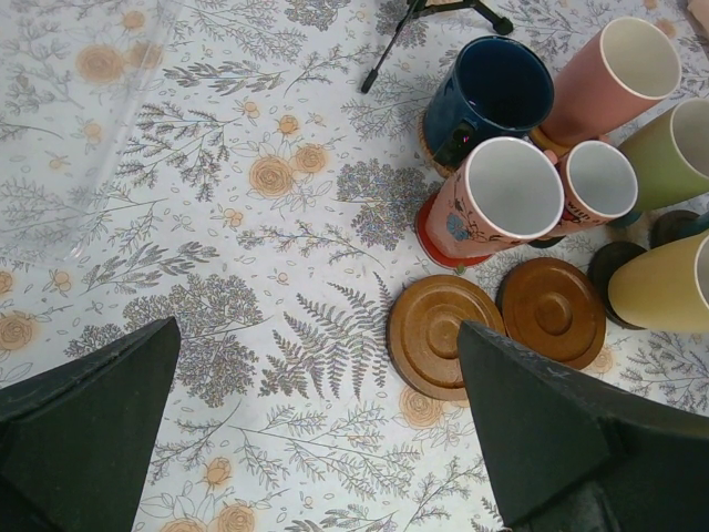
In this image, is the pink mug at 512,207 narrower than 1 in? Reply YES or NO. NO
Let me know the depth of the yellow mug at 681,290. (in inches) That's 14.5 in.
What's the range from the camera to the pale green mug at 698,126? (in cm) Looks like 42.9 cm.
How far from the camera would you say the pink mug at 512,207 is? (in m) 0.390 m.
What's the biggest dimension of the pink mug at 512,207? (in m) It measures roughly 0.126 m.
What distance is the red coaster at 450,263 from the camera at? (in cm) Roughly 43.8 cm.
